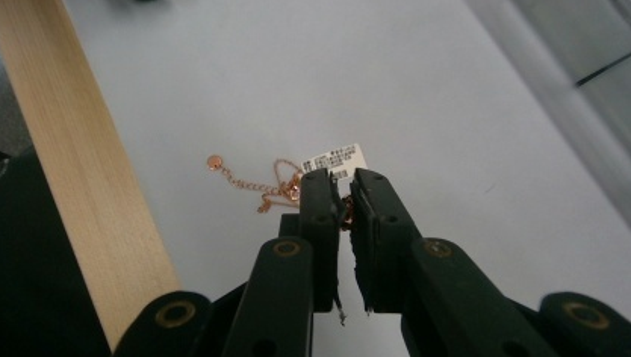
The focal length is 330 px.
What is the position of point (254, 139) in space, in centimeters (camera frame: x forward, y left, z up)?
(16.5, 3.1, 1.9)

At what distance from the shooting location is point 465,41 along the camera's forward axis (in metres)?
0.169

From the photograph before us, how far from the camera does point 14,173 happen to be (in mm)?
264

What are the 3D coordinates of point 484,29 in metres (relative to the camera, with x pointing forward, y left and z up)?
(0.170, -0.088, 0.077)

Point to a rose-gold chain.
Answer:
(254, 183)

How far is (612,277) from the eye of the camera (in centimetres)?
14.8

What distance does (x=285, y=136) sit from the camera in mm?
165

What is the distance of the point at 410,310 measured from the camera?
0.245 ft

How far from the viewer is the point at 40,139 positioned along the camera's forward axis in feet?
0.620

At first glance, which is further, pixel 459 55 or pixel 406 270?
pixel 459 55

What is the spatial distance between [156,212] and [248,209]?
0.152ft

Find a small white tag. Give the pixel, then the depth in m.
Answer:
(336,161), 0.162 m

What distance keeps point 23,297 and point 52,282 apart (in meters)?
0.023

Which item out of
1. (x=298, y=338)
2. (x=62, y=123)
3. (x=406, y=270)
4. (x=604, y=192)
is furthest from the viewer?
(x=62, y=123)

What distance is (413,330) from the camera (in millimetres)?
72

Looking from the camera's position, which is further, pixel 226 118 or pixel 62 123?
pixel 62 123

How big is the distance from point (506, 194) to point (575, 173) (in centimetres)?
3.5

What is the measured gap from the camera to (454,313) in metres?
0.055

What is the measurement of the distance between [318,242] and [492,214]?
11.2 centimetres
